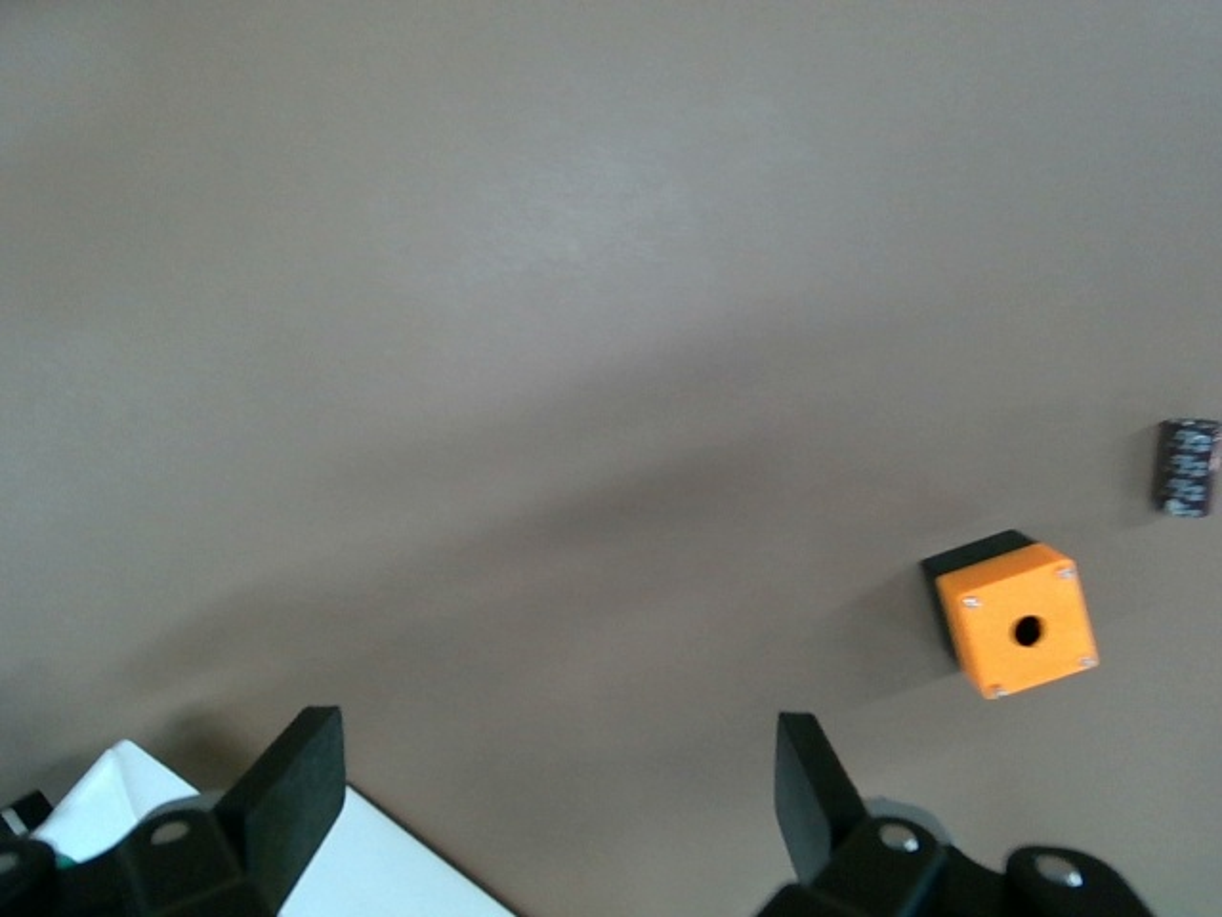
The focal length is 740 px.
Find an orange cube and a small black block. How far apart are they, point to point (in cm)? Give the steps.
Orange cube: at (1011, 618), depth ≈ 46.1 cm
Small black block: at (1186, 469), depth ≈ 48.1 cm
Gap across the image ≈ 15.8 cm
Depth gap = 48.1 - 46.1 = 2.0 cm
Total distance = sqrt(gap across the image^2 + depth gap^2) = sqrt(15.8^2 + 2.0^2) = 15.9 cm
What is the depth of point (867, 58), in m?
0.445
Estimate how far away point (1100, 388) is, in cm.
49.0
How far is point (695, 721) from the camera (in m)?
0.546
